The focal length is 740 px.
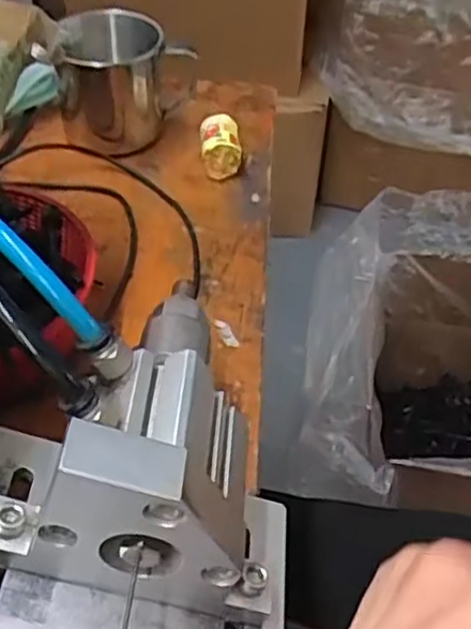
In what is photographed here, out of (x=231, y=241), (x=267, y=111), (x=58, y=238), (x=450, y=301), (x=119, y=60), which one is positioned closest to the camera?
(x=58, y=238)

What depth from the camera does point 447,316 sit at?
98.5 centimetres

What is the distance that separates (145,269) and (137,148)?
0.438 ft

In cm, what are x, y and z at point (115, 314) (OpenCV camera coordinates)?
(-6.8, 0.0, 41.6)

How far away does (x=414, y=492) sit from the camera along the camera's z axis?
2.173ft

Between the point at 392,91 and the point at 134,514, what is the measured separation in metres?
1.402

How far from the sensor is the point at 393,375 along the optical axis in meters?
1.095

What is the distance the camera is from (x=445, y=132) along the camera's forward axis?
146.5 cm

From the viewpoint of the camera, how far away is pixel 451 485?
0.662m

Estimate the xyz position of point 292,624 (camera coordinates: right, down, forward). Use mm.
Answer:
(37, 200, 463)

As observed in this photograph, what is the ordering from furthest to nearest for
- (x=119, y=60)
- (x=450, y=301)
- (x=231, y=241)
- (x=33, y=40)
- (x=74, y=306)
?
1. (x=450, y=301)
2. (x=119, y=60)
3. (x=231, y=241)
4. (x=33, y=40)
5. (x=74, y=306)

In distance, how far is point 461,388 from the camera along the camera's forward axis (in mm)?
1052

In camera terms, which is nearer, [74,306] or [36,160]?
[74,306]

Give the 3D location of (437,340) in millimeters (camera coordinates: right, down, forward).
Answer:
(276, 36, 1025)

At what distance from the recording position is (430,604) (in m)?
0.184

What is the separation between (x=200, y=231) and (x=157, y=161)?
3.28 inches

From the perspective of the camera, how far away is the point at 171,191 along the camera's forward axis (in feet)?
1.622

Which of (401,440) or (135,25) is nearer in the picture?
(135,25)

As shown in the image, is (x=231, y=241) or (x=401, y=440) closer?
(x=231, y=241)

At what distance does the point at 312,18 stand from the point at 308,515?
164.8 cm

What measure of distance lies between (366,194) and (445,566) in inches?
65.97

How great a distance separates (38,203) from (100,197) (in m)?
0.078

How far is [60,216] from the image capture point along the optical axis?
0.394m
